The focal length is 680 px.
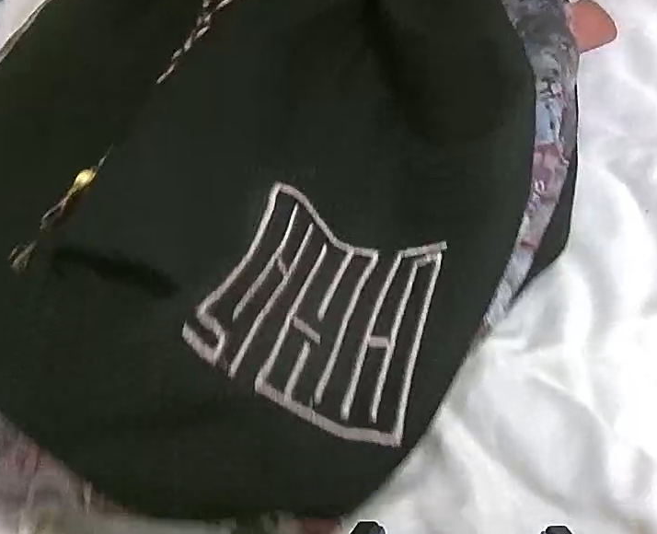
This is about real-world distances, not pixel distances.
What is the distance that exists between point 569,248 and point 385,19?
17.9cm

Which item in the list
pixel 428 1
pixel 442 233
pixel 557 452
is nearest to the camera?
pixel 557 452

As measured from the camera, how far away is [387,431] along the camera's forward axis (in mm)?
222

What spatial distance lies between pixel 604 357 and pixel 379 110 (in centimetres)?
15.4

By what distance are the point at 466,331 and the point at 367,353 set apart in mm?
36

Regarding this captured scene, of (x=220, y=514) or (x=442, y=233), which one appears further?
(x=442, y=233)

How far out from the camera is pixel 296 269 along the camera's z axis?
0.249m

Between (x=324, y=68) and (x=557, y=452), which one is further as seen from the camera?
(x=324, y=68)

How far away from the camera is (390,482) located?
0.750ft

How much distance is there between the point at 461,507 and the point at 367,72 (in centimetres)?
23.1

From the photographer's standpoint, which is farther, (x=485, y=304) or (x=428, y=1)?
(x=428, y=1)

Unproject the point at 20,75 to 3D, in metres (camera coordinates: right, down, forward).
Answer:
(-0.238, -0.149, 0.467)

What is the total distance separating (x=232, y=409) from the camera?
216mm

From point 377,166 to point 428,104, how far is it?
0.131 ft

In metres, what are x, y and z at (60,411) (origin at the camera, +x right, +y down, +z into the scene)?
(-0.091, 0.044, 0.212)

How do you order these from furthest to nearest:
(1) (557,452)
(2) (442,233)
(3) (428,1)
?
(3) (428,1)
(2) (442,233)
(1) (557,452)

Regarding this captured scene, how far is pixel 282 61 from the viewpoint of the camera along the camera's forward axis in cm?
37.5

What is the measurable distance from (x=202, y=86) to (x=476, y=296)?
0.210 m

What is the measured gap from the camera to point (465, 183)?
0.259 m

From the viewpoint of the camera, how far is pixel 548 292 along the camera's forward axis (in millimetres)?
261

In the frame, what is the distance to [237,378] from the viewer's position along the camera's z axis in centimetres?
21.9

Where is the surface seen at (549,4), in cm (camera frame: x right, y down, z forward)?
(10.6, -13.9, 32.0)

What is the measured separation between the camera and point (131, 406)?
8.33 inches
